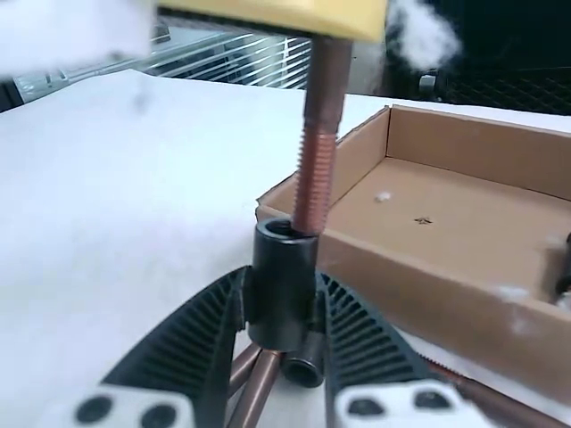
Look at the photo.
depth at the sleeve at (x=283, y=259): 116 millimetres.
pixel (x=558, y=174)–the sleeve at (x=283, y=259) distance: 222 millimetres.
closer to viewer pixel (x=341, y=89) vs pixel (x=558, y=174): Pixel (x=341, y=89).
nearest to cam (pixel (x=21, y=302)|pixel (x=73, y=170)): Pixel (x=21, y=302).
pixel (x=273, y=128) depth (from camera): 410 millimetres.
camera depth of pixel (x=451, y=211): 259 millimetres.
